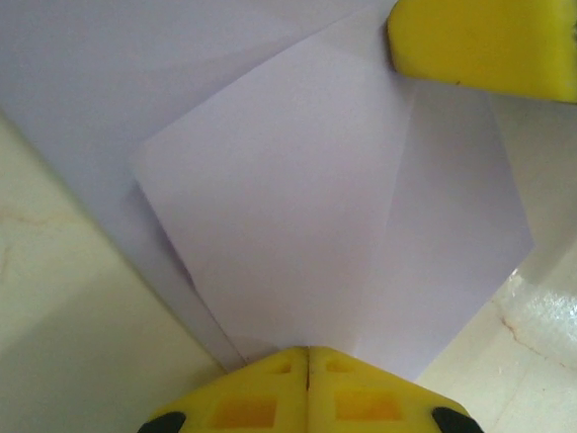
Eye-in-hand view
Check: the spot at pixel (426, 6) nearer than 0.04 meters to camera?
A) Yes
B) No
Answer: B
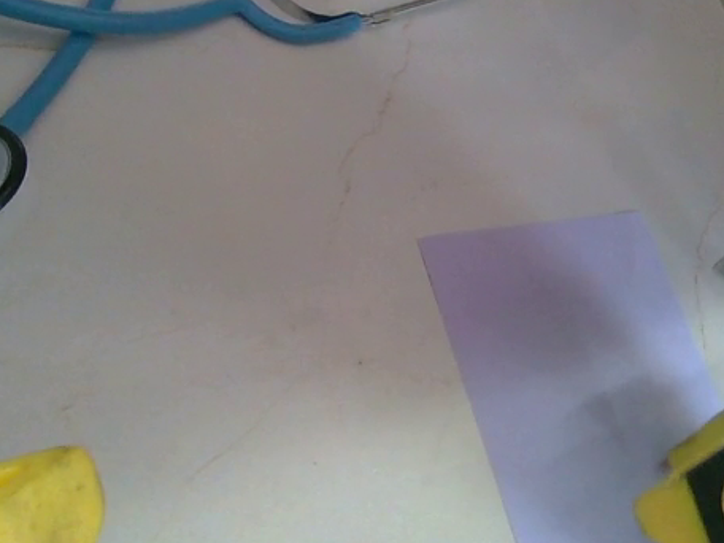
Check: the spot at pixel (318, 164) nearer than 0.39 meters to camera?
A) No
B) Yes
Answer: B
